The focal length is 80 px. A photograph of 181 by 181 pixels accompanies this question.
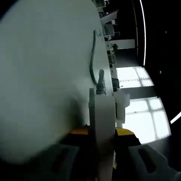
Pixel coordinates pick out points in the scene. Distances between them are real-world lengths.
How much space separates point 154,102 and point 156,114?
0.559 m

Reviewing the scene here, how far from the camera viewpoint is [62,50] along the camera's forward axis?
8.1 centimetres

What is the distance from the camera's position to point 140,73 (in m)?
3.620

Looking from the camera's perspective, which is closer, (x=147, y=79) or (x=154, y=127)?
(x=154, y=127)

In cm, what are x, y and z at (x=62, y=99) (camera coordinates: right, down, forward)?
(-3.0, 0.9, 7.9)

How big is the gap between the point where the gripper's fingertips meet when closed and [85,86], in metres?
0.066

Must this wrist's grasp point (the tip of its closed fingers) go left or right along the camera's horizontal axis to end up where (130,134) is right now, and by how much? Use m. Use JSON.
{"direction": "right", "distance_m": 0.031}

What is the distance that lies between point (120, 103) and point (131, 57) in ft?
17.710

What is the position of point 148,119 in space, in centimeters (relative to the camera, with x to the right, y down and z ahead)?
(195.3, 102.2, 203.2)

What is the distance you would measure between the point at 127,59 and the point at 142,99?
3.475 metres

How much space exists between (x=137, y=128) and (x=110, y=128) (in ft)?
8.909

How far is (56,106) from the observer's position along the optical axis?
0.227ft

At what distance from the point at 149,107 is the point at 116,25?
5942 millimetres

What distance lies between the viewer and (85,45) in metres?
0.157

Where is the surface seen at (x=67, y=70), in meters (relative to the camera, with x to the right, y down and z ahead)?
(-0.029, -0.024, 0.091)

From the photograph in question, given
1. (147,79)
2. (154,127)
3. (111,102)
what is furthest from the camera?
(147,79)

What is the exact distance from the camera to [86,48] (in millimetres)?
166

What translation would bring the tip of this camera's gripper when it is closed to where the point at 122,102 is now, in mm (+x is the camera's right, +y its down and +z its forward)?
(379, 94, 799)

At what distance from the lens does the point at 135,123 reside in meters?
2.163

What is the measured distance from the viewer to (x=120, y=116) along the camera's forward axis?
96.8 centimetres

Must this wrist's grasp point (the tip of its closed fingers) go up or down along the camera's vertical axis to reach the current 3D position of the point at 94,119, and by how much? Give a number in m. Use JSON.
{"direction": "up", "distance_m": 0.018}

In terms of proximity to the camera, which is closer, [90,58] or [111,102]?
[111,102]

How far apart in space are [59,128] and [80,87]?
7.3 centimetres

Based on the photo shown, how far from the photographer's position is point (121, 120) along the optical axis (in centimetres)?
96.3

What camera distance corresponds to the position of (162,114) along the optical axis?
1.881 metres

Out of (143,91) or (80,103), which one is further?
(143,91)

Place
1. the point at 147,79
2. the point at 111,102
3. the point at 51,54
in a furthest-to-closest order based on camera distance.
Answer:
the point at 147,79, the point at 111,102, the point at 51,54
